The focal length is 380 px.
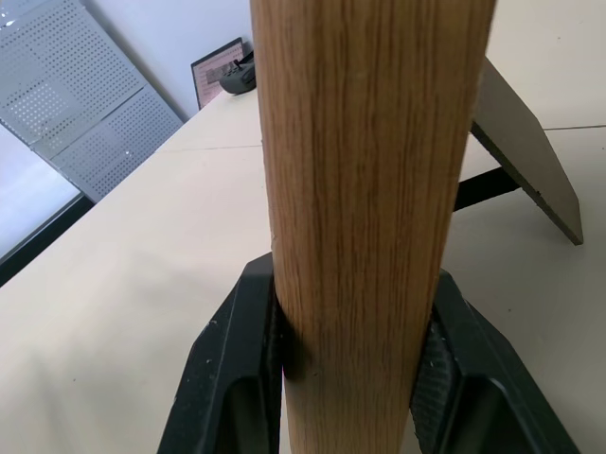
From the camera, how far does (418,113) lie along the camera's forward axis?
52 millimetres

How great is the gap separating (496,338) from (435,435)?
20mm

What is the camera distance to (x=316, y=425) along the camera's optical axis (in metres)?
0.081

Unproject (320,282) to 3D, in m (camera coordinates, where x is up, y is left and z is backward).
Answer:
(-0.009, -0.004, -0.061)

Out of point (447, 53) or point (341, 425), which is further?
point (341, 425)

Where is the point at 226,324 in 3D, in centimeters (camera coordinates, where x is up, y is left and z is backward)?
(-1.7, 1.3, -6.6)

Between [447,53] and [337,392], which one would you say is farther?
[337,392]

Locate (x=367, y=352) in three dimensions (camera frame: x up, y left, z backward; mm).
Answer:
(-23, -13, -68)

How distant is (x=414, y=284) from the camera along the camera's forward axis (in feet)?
0.201

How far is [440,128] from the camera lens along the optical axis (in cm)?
5.3

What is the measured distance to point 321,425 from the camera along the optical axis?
0.080 m

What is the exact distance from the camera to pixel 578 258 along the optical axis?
0.131 meters

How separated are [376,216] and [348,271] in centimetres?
1.0

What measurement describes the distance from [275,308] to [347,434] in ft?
0.124

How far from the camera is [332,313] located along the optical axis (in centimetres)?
6.3

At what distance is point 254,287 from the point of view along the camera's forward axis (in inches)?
2.81

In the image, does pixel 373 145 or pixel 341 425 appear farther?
pixel 341 425

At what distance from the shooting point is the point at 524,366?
0.060 meters

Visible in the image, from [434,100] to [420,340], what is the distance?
0.041 metres
